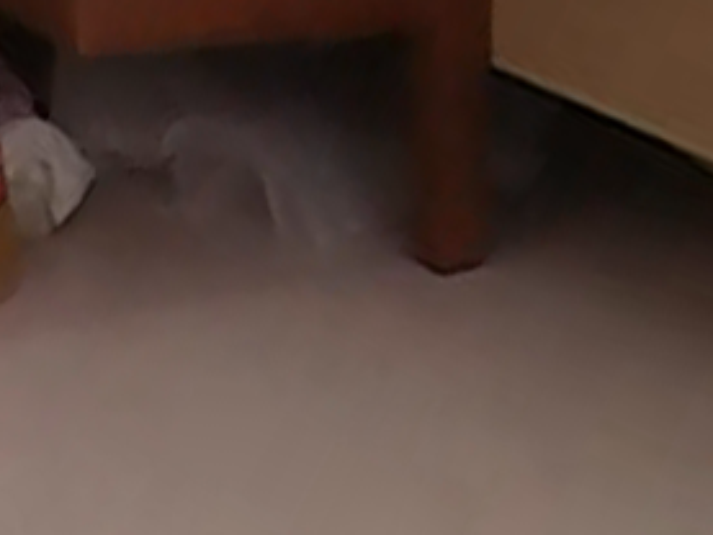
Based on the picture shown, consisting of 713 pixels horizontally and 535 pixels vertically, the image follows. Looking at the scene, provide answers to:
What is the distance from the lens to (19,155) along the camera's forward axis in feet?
4.615

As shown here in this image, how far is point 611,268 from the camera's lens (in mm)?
1465

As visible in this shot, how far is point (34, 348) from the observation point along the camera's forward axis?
1.377m

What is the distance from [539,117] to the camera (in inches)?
54.17

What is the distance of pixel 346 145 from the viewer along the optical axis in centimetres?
137.9

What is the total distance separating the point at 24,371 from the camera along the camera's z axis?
134.8cm
